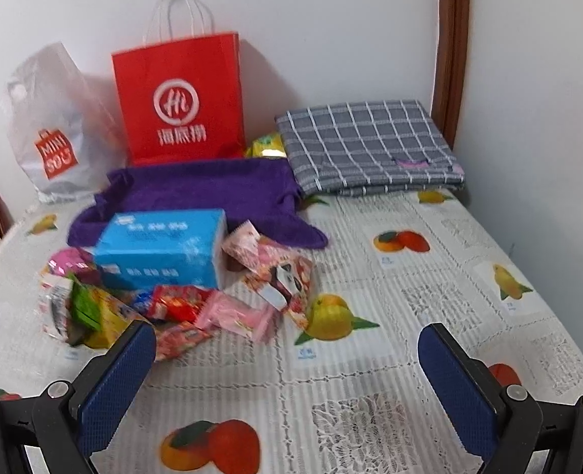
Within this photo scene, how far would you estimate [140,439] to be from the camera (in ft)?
0.643

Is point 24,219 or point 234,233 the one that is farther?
point 24,219

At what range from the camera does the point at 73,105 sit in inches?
16.76

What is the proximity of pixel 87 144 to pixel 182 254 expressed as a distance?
370 millimetres

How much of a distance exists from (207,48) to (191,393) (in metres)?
0.502

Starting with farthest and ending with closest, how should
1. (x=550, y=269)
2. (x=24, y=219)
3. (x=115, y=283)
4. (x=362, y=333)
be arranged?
(x=24, y=219) → (x=550, y=269) → (x=115, y=283) → (x=362, y=333)

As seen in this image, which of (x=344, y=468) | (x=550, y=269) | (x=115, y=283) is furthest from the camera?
(x=550, y=269)

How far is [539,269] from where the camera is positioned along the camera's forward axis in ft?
1.425

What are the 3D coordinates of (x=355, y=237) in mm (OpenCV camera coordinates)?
(87, 1, 418)

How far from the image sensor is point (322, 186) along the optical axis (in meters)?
0.485

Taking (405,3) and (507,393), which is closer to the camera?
(507,393)

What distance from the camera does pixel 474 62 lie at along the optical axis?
0.513 meters

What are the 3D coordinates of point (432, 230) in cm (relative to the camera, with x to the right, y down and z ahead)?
(21.0, -1.0, 43.1)

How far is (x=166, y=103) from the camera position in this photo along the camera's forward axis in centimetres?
49.0

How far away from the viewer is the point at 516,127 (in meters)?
0.448

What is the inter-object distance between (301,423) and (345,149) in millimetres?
477

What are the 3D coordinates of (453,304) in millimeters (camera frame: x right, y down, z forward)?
(183, 76, 312)

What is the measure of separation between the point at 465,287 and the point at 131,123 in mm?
605

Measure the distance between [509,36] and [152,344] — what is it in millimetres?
686

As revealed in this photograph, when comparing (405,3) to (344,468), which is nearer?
(344,468)

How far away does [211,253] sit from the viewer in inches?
12.42

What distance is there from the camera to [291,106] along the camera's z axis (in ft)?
2.084

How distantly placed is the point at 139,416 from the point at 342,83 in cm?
67.9
